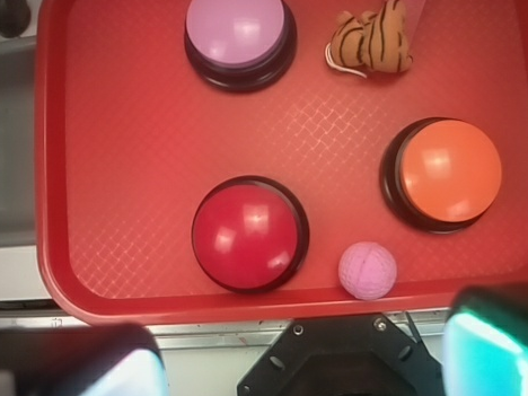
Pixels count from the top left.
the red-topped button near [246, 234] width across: 81 millimetres
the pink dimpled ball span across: 41 millimetres
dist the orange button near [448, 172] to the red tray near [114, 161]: 252 millimetres
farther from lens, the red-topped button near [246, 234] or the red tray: The red tray
